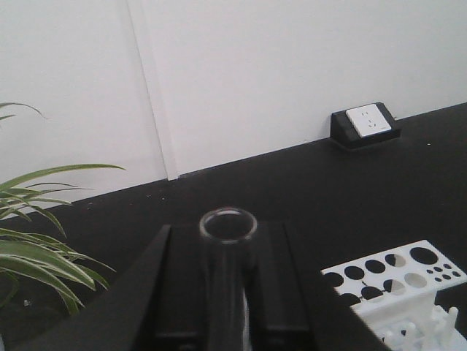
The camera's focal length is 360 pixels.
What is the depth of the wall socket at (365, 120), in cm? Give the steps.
Physical size: about 8.5 cm
Endpoints: (352, 124), (383, 116)
Size in pixels = sqrt((383 - 352)^2 + (124 - 116)^2) = 32 px
Distance from the camera = focal length * physical size / size in pixels = 360 * 8.5 / 32 = 95.6 cm
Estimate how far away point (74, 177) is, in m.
0.802
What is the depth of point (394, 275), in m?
0.424
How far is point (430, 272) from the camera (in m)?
0.429
